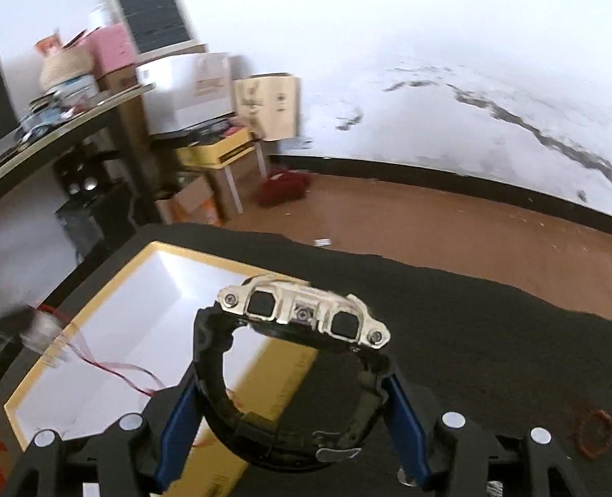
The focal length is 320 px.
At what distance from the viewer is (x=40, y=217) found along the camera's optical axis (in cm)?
98.6

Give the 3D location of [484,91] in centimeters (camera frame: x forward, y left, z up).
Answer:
(108.5, -76.9, 69.7)

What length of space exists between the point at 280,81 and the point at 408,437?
61.70 inches

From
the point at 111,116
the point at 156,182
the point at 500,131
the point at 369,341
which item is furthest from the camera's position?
the point at 156,182

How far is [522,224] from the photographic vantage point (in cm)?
119.1

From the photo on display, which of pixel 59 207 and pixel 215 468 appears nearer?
pixel 215 468

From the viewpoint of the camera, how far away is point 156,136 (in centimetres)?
121.5

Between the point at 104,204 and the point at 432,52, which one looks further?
the point at 432,52

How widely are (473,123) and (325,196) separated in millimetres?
806

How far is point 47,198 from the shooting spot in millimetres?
996

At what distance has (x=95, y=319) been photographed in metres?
0.32

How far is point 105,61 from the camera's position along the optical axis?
37.99 inches

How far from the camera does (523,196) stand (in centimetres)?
124.5

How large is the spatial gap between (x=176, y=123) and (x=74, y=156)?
45.3 cm

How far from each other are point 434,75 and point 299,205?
887mm

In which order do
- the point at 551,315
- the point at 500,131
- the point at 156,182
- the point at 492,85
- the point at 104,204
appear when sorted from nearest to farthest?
the point at 551,315, the point at 104,204, the point at 492,85, the point at 500,131, the point at 156,182

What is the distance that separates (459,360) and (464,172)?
1.29 metres

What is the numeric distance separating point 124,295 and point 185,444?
34.6cm

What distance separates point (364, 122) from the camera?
1447 millimetres

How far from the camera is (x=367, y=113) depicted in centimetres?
141.1

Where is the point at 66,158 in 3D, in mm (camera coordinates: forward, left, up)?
(890, 878, 364)

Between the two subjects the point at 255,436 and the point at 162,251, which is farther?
the point at 162,251

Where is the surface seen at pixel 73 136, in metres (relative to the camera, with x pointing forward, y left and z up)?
(0.678, 0.650, 0.343)
